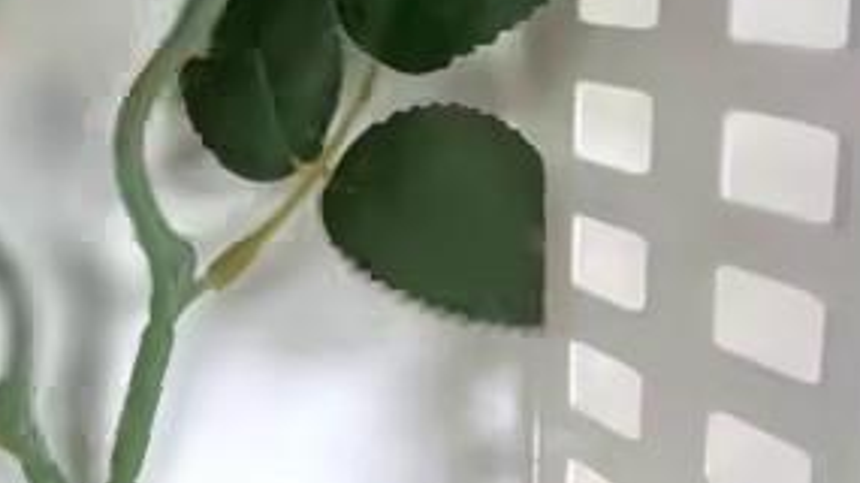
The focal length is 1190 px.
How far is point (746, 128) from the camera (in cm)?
18.6
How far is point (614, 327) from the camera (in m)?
0.223
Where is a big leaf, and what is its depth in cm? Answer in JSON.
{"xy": [460, 212], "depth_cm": 19.8}
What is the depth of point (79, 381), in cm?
21.0
